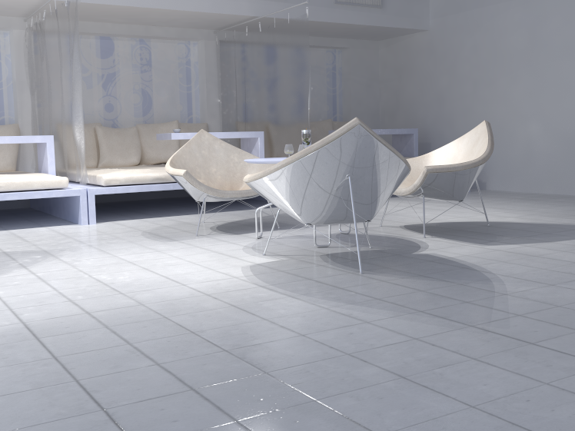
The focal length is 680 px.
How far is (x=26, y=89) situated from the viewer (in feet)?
23.4

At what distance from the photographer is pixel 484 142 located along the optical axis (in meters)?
4.70

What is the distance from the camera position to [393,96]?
30.9ft

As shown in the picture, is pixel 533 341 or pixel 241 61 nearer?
pixel 533 341

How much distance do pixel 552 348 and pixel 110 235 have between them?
137 inches

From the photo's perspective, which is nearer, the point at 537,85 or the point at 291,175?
the point at 291,175

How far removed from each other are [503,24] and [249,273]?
5.66 metres

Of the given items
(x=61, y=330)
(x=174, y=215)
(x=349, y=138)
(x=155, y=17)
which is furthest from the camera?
(x=155, y=17)

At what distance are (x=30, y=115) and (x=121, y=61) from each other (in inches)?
50.6

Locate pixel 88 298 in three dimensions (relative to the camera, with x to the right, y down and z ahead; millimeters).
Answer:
(-857, 358, 2922)

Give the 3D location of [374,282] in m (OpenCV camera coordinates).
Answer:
(0.40, 0.31, 3.13)

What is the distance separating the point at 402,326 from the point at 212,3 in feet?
18.0

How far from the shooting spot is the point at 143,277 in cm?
335

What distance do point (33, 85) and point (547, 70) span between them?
536cm

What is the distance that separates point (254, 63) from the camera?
7.48 metres

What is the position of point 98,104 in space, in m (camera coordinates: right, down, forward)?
(-2.17, -1.28, 7.74)

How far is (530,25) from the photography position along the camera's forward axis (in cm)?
746

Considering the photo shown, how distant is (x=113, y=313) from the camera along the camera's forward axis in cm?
266

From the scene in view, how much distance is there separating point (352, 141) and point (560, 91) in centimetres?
476

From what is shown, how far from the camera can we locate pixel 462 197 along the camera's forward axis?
4.64m

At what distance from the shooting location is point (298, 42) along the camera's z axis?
6.73m

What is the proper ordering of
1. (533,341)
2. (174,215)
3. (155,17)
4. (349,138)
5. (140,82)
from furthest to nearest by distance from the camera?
(140,82) → (155,17) → (174,215) → (349,138) → (533,341)

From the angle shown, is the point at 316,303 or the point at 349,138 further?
the point at 349,138
